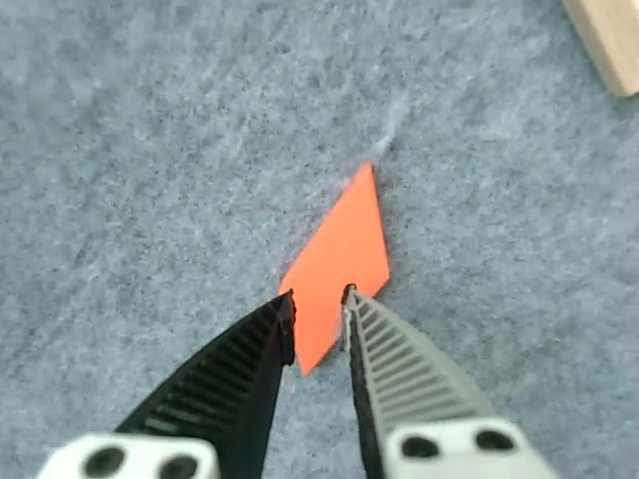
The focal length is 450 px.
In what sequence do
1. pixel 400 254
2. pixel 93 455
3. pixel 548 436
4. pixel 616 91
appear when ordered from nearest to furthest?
pixel 93 455
pixel 616 91
pixel 400 254
pixel 548 436

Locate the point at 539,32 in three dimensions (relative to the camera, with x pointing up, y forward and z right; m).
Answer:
(0.052, 0.114, 0.055)

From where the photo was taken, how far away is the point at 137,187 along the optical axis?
0.136m

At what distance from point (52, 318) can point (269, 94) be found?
109 mm

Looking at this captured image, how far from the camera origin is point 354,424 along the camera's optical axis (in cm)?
17.1

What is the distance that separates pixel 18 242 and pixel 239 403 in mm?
103

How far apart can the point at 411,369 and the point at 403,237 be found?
0.177 feet

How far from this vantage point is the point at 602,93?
4.70 inches

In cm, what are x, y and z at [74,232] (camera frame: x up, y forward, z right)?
(0.2, 14.3, -7.7)

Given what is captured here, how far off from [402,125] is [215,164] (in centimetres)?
5.5

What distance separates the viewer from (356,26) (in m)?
0.115

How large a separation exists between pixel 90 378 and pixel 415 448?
0.139m

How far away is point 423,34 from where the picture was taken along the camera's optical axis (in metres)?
0.115

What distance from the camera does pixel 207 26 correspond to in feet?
0.384

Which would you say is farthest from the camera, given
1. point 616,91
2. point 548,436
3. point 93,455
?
point 548,436

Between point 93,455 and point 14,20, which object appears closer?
point 93,455

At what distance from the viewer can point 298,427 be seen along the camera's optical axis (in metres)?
0.173

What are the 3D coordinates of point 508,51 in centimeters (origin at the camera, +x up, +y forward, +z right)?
(4.8, 11.6, 4.9)

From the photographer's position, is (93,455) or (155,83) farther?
(155,83)

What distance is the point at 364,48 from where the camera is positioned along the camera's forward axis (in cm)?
11.7

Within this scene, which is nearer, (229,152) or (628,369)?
(229,152)

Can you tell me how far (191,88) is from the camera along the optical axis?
0.405 ft

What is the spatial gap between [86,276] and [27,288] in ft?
0.072
